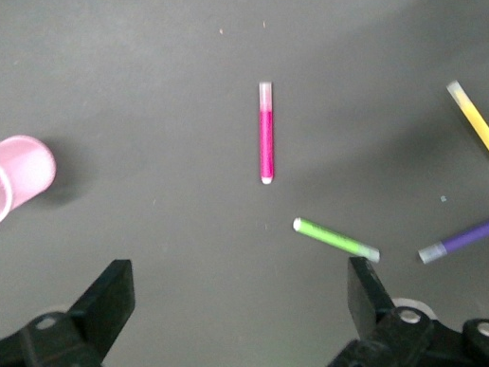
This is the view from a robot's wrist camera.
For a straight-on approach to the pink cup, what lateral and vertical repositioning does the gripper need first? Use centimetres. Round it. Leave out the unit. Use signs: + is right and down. -28, -1
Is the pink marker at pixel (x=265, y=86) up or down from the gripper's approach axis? up
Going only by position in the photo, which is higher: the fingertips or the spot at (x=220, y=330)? the fingertips
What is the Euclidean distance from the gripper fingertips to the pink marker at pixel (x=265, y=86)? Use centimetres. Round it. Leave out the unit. 34
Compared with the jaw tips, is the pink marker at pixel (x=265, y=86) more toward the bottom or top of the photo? top
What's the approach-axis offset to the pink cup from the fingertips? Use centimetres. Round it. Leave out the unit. 23
